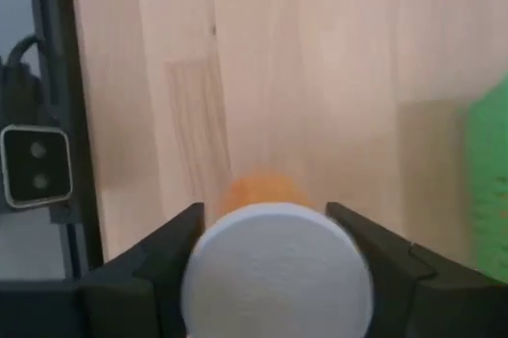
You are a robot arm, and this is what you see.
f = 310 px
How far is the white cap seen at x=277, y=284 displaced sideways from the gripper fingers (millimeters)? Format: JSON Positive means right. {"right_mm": 1}
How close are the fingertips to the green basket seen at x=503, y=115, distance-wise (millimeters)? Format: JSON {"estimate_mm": 97}
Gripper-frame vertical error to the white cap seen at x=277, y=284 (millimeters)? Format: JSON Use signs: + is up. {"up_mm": -1}
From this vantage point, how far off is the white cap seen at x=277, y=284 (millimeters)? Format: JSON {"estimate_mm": 80}
